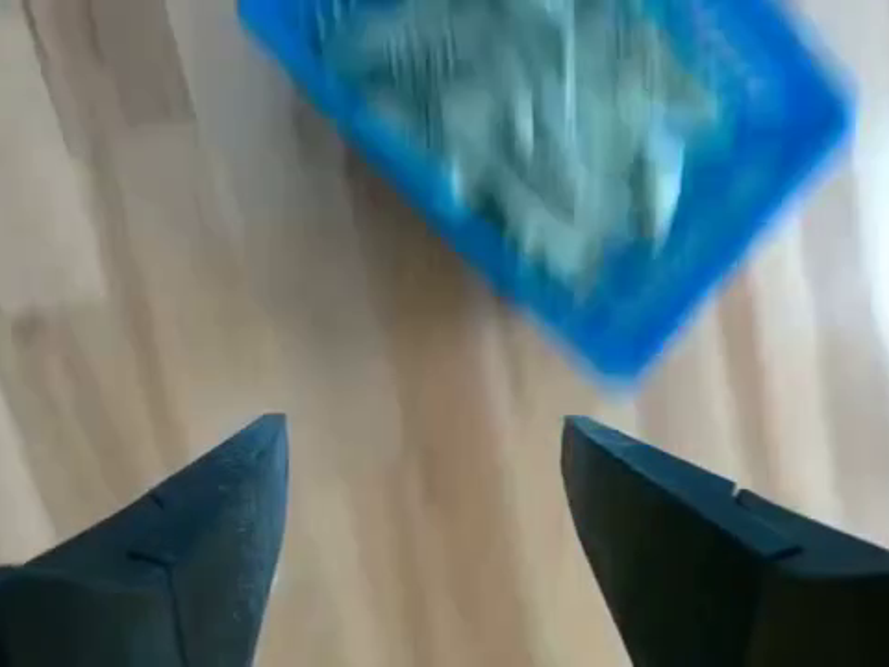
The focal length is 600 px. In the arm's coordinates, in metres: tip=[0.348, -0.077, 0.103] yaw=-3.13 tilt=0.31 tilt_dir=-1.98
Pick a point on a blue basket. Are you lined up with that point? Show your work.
Blue basket: at (734, 37)
Spot straight below the gripper: (366, 363)
Error right in the image ≈ 0.101 m
Error up in the image ≈ 0.101 m
Image right, in the arm's axes = (cos(yaw), sin(yaw)) = (cos(-3.13), sin(-3.13)) = (-1.000, -0.012)
Image up, in the arm's axes = (-sin(yaw), cos(yaw)) = (0.012, -1.000)
Move = error right × image right + error up × image up = 0.101 × (-1.000, -0.012) + 0.101 × (0.012, -1.000) = (-0.100, -0.102) m
New position = tip + move = (0.348, -0.077) + (-0.100, -0.102) = (0.248, -0.179) m
Distance to move = √((-0.100)² + (-0.102)²) = 0.143 m
Lined up (within 0.02 m)? 0.143 ≥ 0.02, so no
